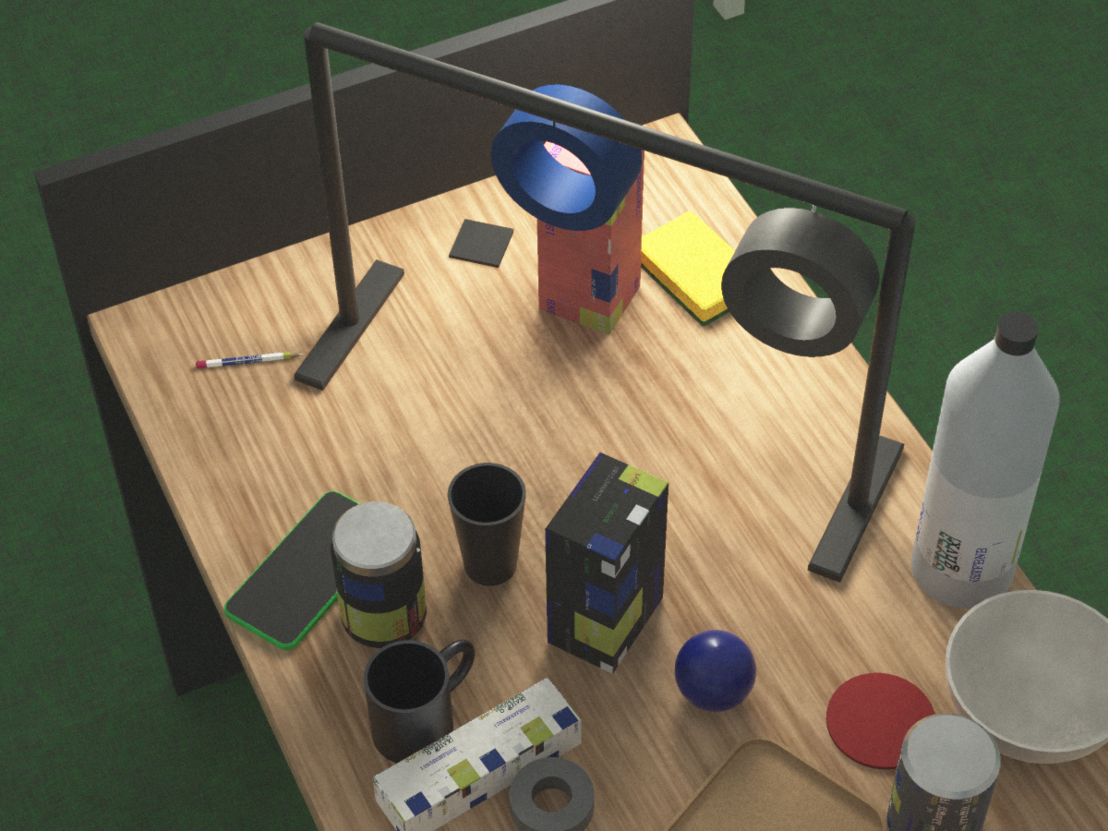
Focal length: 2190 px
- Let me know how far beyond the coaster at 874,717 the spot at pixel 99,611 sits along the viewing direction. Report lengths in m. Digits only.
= 0.89
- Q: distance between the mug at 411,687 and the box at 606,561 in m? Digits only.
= 0.21
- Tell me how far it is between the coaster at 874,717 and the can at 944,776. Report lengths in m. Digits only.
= 0.16
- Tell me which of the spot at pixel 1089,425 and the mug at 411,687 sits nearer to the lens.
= mug at 411,687
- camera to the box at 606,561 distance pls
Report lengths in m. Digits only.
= 1.70
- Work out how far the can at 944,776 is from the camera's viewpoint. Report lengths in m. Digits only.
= 1.63
